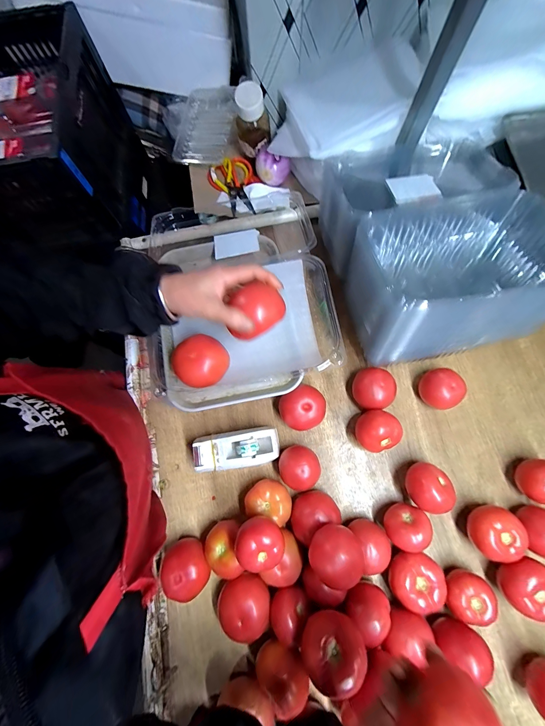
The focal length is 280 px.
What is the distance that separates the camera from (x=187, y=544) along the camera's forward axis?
1.452 feet

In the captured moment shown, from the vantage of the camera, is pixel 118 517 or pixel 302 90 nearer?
pixel 118 517

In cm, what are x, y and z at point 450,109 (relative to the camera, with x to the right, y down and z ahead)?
(33.2, -47.4, 51.6)

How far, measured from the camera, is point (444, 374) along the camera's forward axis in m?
0.476

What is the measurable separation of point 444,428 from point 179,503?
49.9 centimetres

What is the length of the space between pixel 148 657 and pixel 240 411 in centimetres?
39.0

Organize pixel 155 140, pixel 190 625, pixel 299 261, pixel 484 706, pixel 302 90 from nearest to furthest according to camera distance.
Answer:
1. pixel 484 706
2. pixel 299 261
3. pixel 190 625
4. pixel 302 90
5. pixel 155 140

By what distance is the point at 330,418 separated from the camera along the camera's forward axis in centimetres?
51.8

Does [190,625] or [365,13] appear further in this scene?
[365,13]

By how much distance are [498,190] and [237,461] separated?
0.589 metres

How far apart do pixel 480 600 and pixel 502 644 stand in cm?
10.8

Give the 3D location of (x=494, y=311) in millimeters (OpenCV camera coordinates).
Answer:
(326, -76, 406)

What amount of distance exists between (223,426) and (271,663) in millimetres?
341

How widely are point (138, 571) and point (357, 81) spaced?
92.5 cm

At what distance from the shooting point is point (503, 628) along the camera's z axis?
43.6cm

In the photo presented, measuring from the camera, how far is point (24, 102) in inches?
23.18

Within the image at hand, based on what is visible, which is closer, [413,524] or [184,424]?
[413,524]

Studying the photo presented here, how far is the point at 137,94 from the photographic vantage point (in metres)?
0.702

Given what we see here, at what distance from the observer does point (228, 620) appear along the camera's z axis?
399 millimetres

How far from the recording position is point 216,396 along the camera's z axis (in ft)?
1.417

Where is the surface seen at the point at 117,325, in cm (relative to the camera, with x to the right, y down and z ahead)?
(-18.5, -4.5, 33.0)

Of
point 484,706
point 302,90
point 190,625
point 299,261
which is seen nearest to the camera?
point 484,706

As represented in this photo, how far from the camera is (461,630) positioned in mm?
403
